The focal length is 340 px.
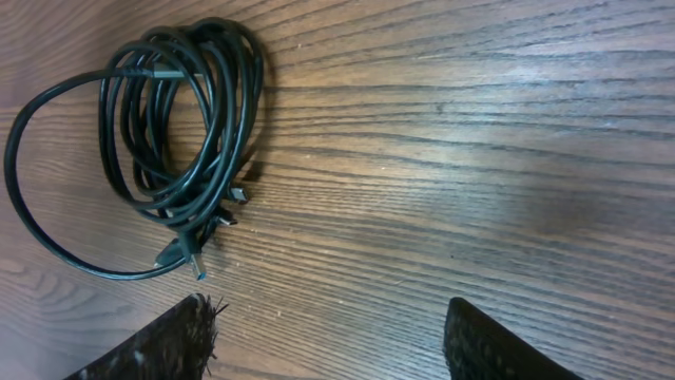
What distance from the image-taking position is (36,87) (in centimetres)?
30.7

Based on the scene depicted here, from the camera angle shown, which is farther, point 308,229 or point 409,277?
point 308,229

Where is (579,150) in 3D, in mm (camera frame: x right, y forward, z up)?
(89, 123, 14)

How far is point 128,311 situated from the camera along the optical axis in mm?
271

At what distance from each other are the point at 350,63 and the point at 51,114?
292 mm

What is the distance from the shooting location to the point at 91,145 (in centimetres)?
27.3

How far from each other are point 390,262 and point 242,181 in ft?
0.321

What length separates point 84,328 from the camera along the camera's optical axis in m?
0.306

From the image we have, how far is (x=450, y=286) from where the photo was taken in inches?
5.89

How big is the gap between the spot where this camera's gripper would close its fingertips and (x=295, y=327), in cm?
10.9

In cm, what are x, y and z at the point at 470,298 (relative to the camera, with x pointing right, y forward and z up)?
(5.8, 14.6, -4.7)

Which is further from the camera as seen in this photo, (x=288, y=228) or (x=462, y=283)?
(x=288, y=228)

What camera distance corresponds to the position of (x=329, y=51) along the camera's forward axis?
0.547 feet

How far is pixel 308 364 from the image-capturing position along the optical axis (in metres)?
0.190

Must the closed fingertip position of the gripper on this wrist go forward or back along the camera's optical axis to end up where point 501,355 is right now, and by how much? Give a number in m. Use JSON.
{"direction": "back", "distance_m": 0.029}

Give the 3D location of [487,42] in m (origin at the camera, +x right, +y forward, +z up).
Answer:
(0.061, 0.134, 0.058)

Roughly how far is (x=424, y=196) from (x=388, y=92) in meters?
0.050

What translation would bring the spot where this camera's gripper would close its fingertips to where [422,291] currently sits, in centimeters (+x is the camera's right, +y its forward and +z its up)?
(4.0, 6.1, -1.2)

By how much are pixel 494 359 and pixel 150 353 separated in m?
0.067

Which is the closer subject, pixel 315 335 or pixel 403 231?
pixel 403 231

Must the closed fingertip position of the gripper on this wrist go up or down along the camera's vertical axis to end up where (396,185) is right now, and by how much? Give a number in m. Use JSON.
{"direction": "up", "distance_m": 0.036}

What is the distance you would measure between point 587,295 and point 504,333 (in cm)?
8.0

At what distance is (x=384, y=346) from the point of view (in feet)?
0.549

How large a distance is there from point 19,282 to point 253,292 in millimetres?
331

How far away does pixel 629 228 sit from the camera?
11.9 centimetres
